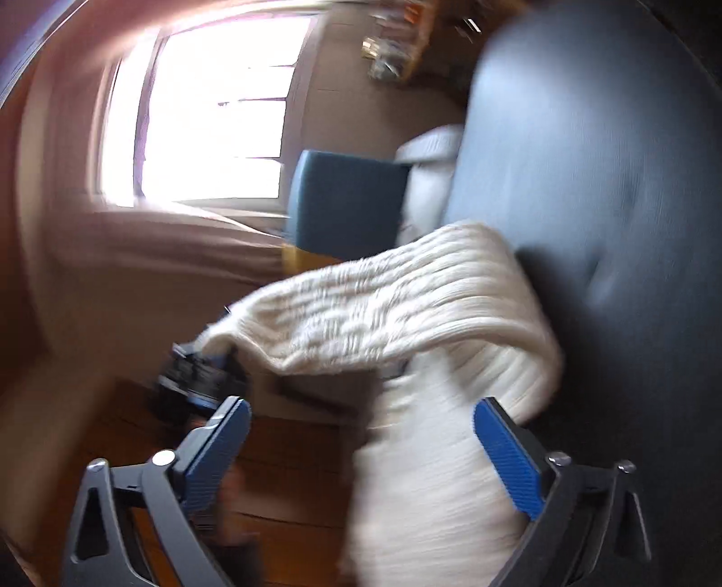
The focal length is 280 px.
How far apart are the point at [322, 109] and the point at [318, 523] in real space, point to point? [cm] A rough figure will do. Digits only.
201
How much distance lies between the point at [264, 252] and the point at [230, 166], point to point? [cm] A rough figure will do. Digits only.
50
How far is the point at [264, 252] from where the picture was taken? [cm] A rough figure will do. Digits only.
112
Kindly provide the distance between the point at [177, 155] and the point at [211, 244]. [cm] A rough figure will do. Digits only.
60
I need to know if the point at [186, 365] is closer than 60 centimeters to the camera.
Yes
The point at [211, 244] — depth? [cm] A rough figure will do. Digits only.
105
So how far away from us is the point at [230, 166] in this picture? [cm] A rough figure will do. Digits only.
110
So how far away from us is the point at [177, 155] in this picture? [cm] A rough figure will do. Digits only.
102
